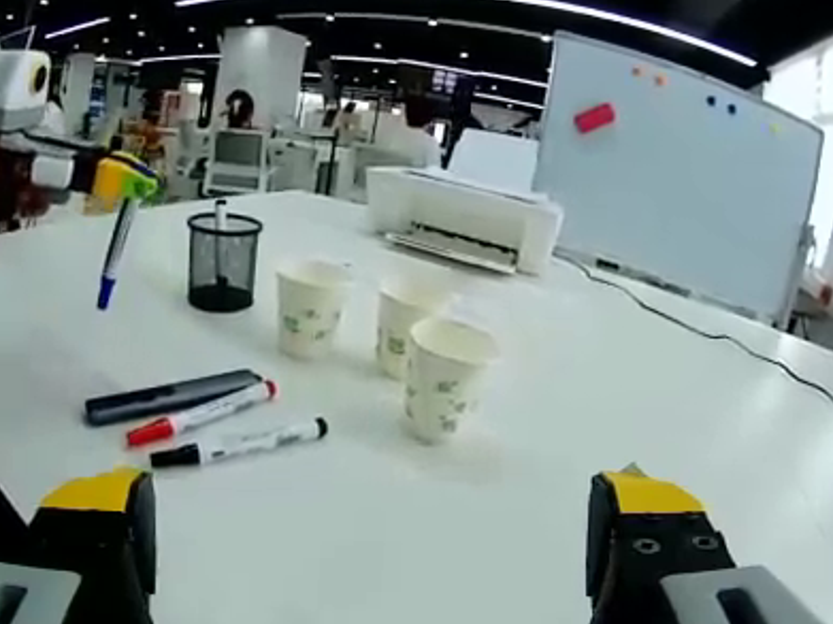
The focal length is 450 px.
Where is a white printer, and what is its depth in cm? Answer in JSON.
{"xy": [427, 209], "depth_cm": 95.6}
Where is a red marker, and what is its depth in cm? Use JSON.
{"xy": [229, 405], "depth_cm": 32.5}
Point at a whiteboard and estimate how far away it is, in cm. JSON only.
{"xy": [689, 192], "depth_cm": 98.4}
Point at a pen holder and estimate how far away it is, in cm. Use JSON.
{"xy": [224, 252], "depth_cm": 47.2}
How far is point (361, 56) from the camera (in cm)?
495.1
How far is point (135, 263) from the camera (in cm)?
59.3
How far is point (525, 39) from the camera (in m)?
4.500
